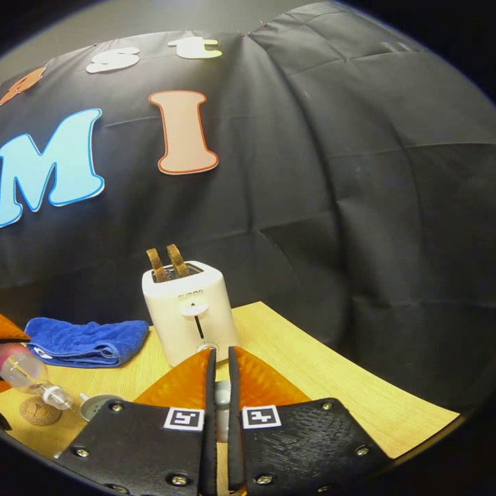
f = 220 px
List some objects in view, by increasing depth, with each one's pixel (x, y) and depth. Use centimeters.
- white toaster: [190, 314]; 28.3 cm
- blue towel: [92, 344]; 34.6 cm
- colorful letter cutout: [187, 151]; 50.7 cm

